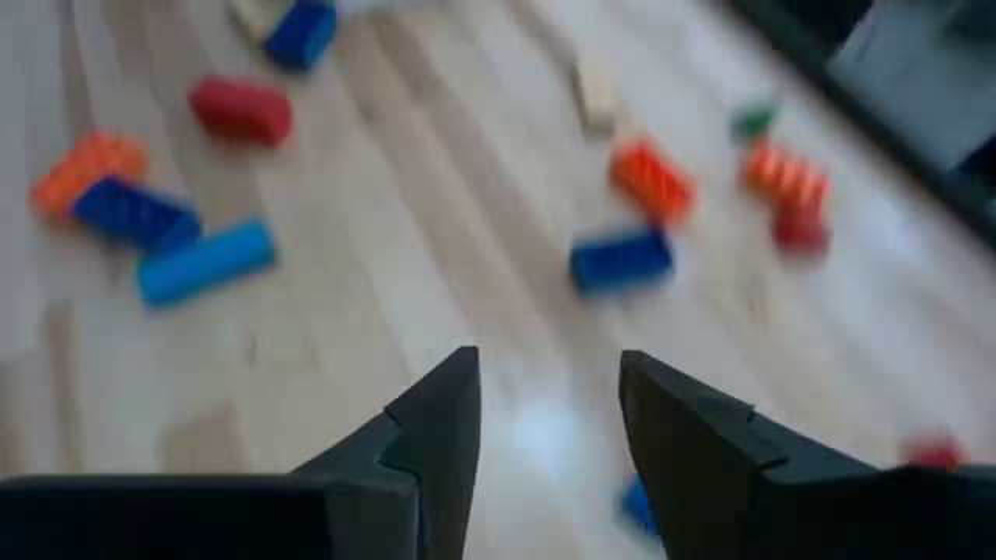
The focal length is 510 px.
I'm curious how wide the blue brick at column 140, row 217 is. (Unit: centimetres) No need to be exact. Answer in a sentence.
The blue brick at column 140, row 217 is roughly 3 centimetres across.
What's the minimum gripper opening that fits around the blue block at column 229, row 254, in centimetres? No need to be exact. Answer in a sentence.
The blue block at column 229, row 254 has a width of 3 centimetres.
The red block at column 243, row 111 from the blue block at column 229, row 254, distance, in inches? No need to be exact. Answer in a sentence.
A string stretched from the red block at column 243, row 111 to the blue block at column 229, row 254 would measure 4 inches.
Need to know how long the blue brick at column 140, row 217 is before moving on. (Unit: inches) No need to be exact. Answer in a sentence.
In the real world, the longest dimension of the blue brick at column 140, row 217 is about 3 inches.
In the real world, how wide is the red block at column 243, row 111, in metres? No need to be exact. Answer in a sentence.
The true width of the red block at column 243, row 111 is 0.04 metres.
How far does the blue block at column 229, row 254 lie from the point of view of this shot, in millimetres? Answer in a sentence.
From where the picture was taken, the blue block at column 229, row 254 is about 307 millimetres away.
